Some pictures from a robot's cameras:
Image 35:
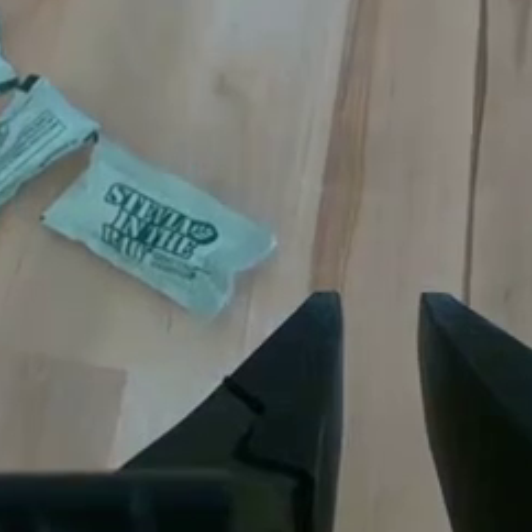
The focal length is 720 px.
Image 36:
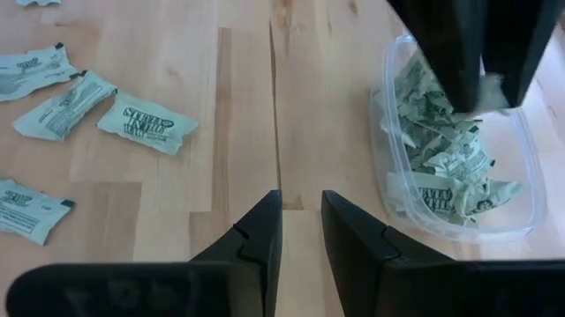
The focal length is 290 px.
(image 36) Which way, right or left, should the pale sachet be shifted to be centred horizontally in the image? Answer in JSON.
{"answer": "right"}
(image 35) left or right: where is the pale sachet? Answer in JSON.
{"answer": "left"}
